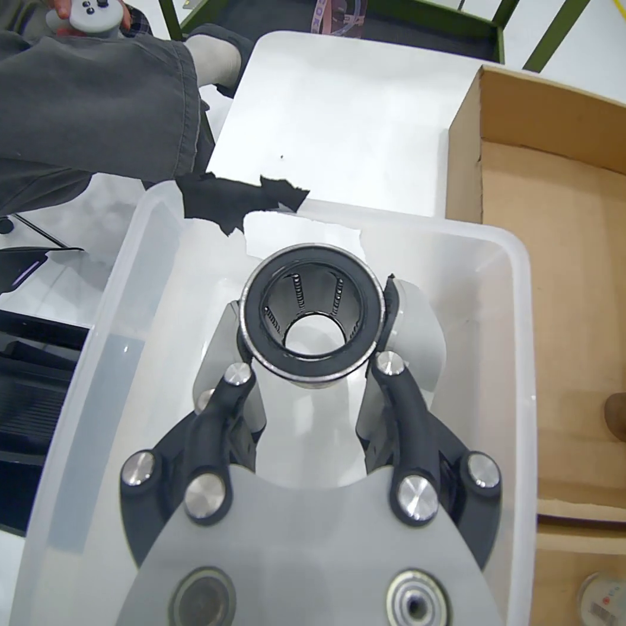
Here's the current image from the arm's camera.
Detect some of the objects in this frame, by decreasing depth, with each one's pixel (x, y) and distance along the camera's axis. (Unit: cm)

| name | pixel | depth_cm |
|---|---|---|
| green metal cart | [456, 31] | 63.8 |
| clear plastic bin | [172, 280] | 22.7 |
| black tape | [226, 203] | 14.7 |

